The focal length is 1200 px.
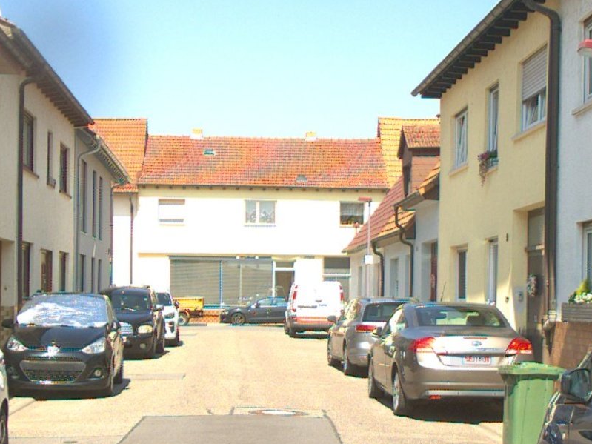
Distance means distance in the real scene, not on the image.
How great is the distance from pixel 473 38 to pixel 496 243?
3.91 meters

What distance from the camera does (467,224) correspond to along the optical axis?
2598 centimetres

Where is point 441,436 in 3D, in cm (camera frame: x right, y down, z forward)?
(160, 225, 1315)

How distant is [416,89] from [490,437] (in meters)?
16.4

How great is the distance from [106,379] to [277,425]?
4634 mm

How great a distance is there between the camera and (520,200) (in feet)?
69.5

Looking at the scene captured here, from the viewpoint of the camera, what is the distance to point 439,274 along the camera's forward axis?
29.0 metres

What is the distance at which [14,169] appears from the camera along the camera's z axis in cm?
2568

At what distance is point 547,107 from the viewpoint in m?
20.3

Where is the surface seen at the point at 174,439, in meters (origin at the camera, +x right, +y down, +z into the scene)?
(-1.25, 2.14, 12.20)

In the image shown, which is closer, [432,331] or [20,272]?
[432,331]

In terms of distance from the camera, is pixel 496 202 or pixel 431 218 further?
pixel 431 218

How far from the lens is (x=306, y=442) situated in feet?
39.3

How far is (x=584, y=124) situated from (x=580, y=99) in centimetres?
46

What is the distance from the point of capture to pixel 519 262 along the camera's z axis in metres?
21.6

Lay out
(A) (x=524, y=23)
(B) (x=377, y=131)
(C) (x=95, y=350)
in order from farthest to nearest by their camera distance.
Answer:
(B) (x=377, y=131) → (A) (x=524, y=23) → (C) (x=95, y=350)

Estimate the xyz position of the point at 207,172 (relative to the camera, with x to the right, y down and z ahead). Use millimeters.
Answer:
(-4480, -2391, 60455)

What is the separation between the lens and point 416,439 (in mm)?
12741

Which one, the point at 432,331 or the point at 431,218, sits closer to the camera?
the point at 432,331

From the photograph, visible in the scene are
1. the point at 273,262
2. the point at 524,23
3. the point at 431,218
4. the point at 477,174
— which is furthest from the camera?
the point at 273,262

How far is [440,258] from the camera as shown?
29016 mm

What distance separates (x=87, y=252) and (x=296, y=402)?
23.5 m

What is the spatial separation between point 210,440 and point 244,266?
47.4 meters
